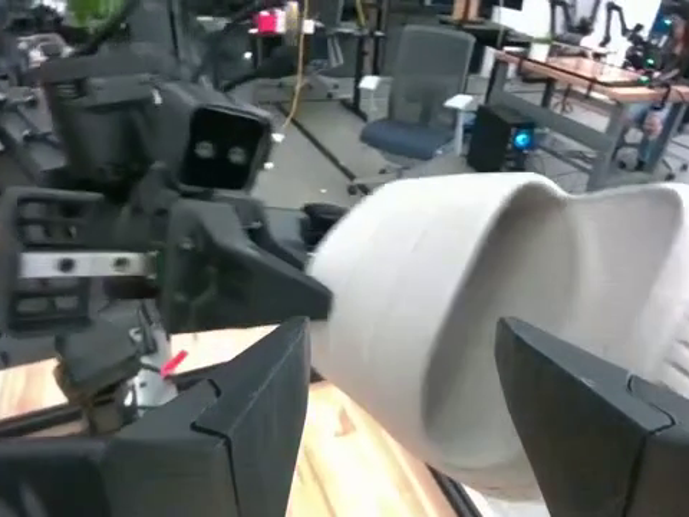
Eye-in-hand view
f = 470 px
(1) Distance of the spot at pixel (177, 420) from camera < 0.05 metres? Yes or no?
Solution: no
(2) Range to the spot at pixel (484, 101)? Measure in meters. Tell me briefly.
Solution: 3.70 metres from the camera.
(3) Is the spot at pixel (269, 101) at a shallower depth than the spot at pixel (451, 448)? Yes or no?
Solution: no
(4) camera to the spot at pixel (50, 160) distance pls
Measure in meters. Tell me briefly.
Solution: Estimated at 0.39 metres.
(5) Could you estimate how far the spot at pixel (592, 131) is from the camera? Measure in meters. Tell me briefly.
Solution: 3.06 metres or so.
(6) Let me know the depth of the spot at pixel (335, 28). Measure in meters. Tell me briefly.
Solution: Close to 4.27 metres.
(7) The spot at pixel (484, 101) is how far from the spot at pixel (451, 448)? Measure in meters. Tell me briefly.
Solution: Straight line: 3.95 metres.
